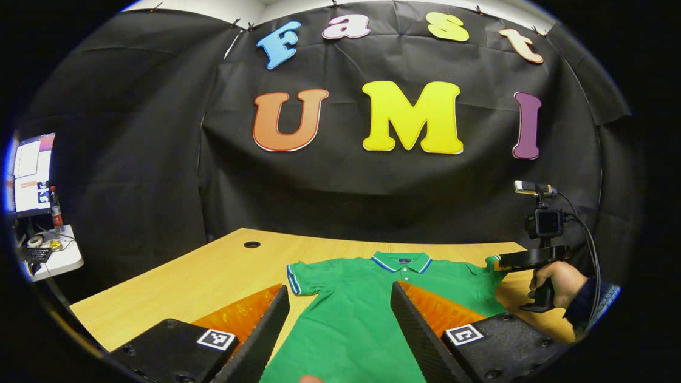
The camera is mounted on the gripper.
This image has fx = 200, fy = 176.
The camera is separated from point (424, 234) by 601 millimetres.
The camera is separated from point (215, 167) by 738 millimetres.
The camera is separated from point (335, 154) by 635 millimetres.
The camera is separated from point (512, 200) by 511 millimetres.
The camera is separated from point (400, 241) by 622 millimetres.
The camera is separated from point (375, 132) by 596 millimetres.
